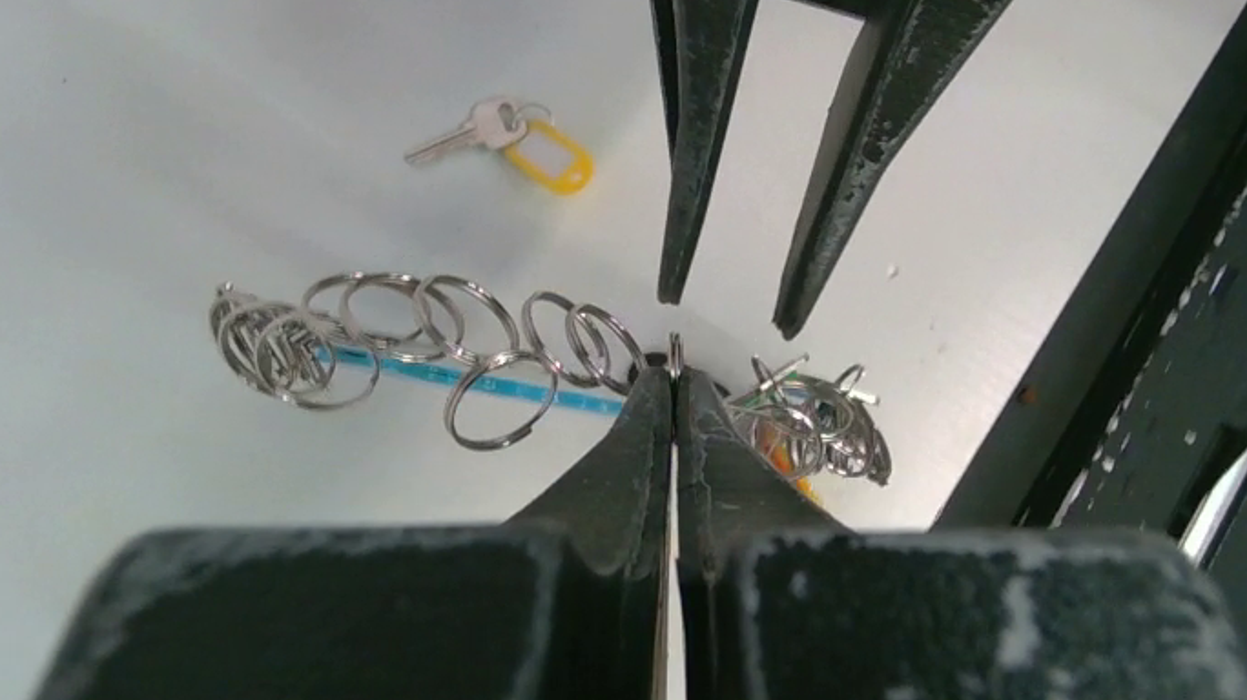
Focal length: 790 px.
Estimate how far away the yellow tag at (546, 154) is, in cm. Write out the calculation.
Real size ≈ 3.3 cm
Opposite edges: (524, 138), (584, 183)
Size in the image = √((584 − 524)² + (183 − 138)²) = 75 px
Depth = focal length × real size / size in the image = 790 × 3.3 / 75 = 34.8 cm
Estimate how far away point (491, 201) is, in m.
0.34
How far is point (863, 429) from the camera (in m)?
0.32
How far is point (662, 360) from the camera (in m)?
0.33
